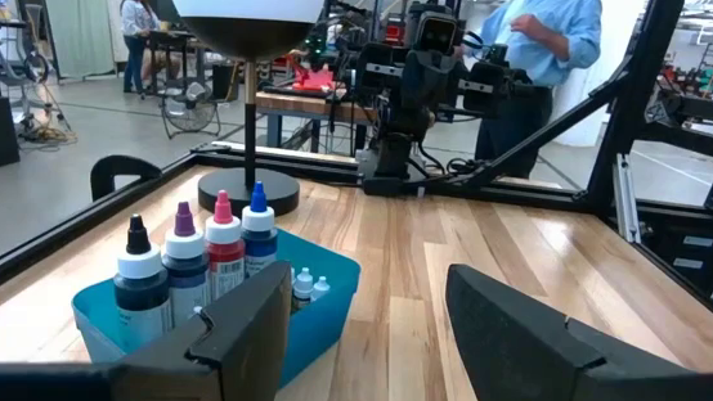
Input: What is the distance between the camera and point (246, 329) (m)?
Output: about 0.07 meters
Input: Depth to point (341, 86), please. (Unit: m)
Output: about 1.98 meters
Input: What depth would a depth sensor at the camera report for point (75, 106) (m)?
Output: about 4.76 meters
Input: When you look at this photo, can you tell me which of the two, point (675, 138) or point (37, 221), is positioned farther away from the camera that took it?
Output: point (37, 221)
